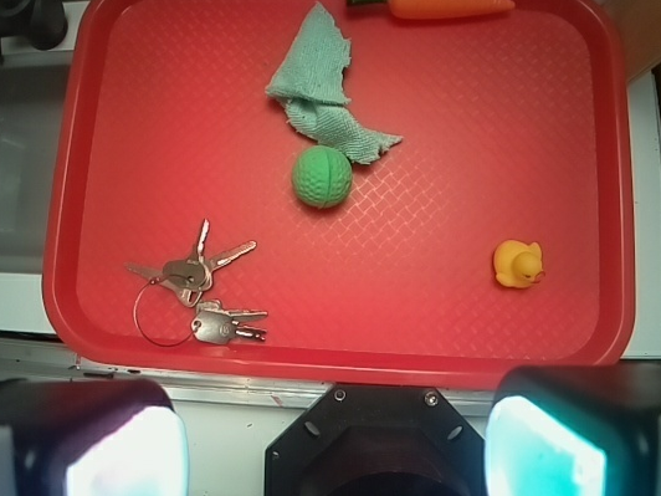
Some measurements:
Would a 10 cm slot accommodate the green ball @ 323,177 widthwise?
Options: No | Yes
Yes
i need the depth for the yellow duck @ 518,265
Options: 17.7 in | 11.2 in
11.2 in
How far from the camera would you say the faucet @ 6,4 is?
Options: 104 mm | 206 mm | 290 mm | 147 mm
290 mm
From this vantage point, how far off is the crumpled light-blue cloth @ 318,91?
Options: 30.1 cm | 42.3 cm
30.1 cm
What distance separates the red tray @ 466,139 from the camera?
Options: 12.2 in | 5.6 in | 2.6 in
12.2 in
